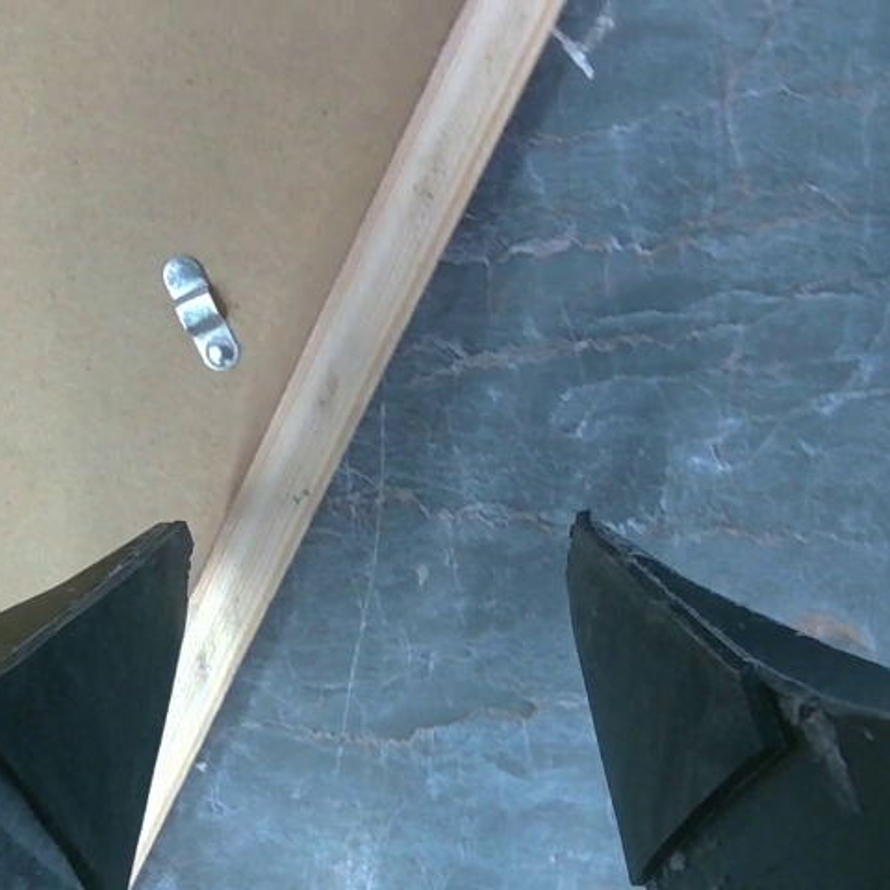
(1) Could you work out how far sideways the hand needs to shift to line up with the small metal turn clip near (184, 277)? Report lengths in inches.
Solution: Left 1.6in
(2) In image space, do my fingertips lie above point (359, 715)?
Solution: Yes
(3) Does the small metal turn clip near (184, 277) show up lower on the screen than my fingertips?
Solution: No
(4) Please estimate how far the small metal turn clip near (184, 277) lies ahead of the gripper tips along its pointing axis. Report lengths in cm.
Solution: Around 5.2cm
